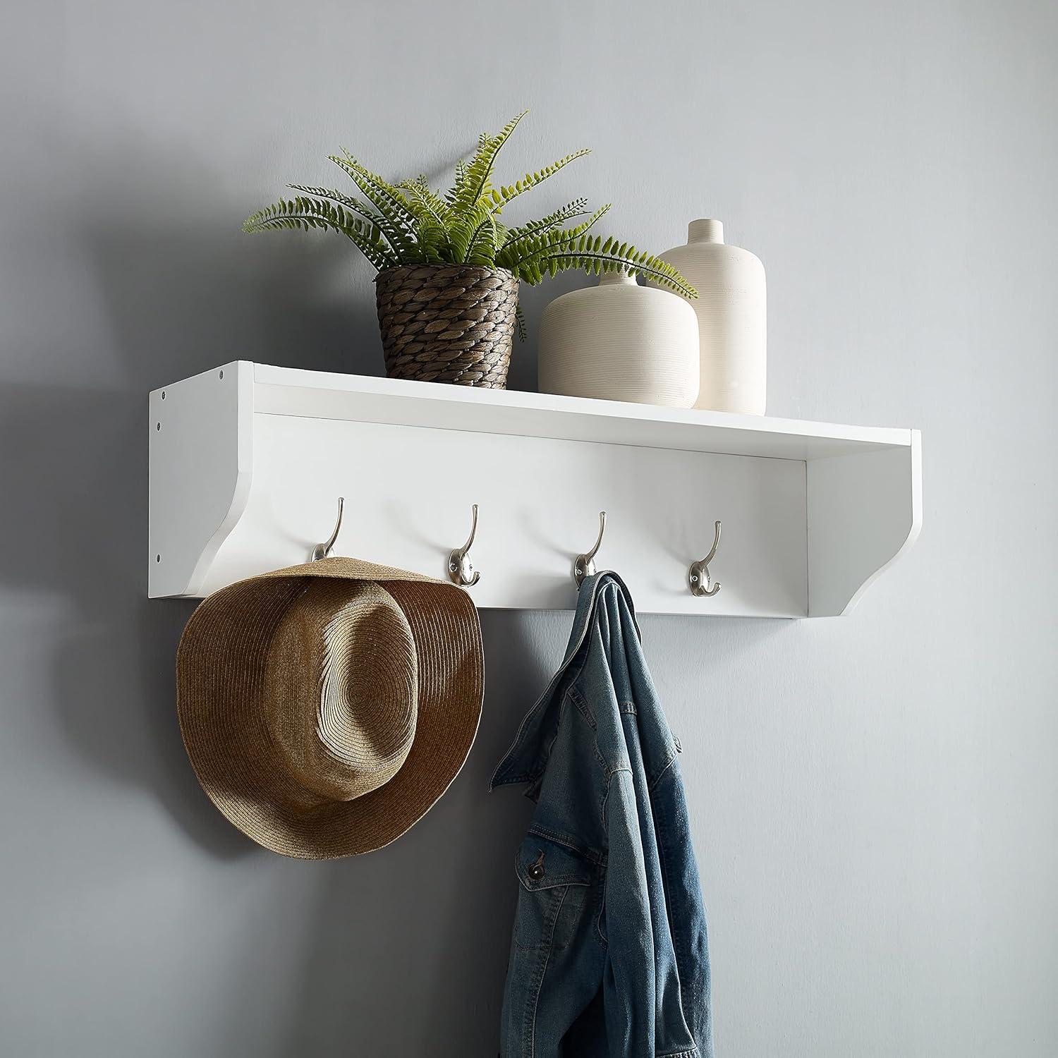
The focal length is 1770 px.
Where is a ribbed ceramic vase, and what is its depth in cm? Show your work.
Location: (726, 317)
Endpoints: (707, 220), (745, 412)
Size in the image = √((745 - 707)² + (412 - 220)²) = 196 px
Physical size ≈ 24.7 cm
Depth = focal length × physical size / size in the image = 1770 × 24.7 / 196 = 223.1 cm
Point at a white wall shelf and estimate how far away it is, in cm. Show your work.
Location: (524, 493)
Endpoints: (154, 467), (920, 520)
Size in the image = √((920 - 154)² + (520 - 467)²) = 768 px
Physical size ≈ 93.3 cm
Depth = focal length × physical size / size in the image = 1770 × 93.3 / 768 = 215.0 cm
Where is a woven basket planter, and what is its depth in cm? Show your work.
Location: (448, 323)
Endpoints: (378, 306), (512, 338)
Size in the image = √((512 - 378)² + (338 - 306)²) = 138 px
Physical size ≈ 15.4 cm
Depth = focal length × physical size / size in the image = 1770 × 15.4 / 138 = 197.5 cm
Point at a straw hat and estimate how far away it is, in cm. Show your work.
Location: (329, 702)
Endpoints: (196, 774), (479, 625)
Size in the image = √((479 - 196)² + (774 - 625)²) = 320 px
Physical size ≈ 35.4 cm
Depth = focal length × physical size / size in the image = 1770 × 35.4 / 320 = 195.8 cm
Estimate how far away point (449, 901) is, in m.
2.15
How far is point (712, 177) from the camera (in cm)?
242.3
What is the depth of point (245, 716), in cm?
196.9
